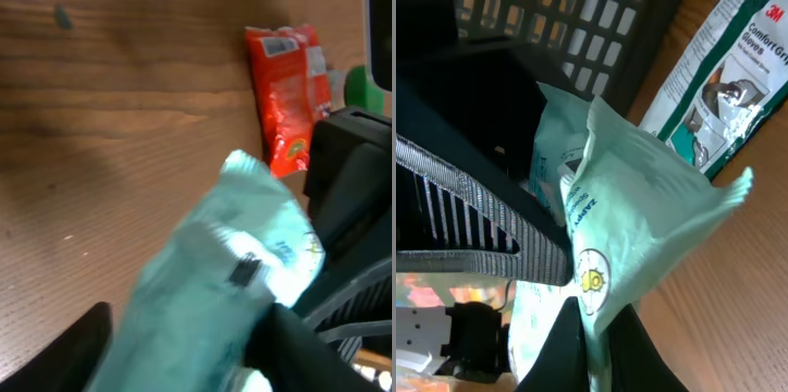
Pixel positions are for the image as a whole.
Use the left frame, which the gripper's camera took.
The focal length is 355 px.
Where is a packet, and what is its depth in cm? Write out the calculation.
Position in the image: (214, 271)
Endpoints: (151, 260), (250, 334)
Apparent span = √((250 − 151)² + (334 − 260)²) = 124 px
True span ≈ 3.0 cm
Distance from the camera = focal length × true span / apparent span = 355 × 3.0 / 124 = 8.6 cm
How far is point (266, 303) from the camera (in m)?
0.082
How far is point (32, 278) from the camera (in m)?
0.218
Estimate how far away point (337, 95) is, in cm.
41.0
